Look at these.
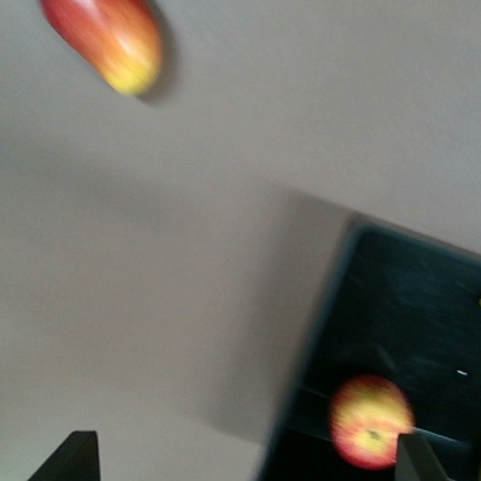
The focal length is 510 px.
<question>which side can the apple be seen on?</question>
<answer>Right</answer>
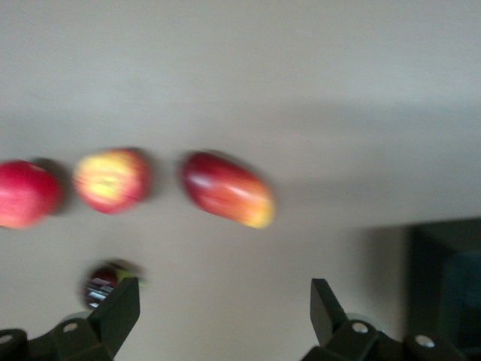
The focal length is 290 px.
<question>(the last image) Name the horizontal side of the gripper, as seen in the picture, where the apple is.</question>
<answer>Left</answer>
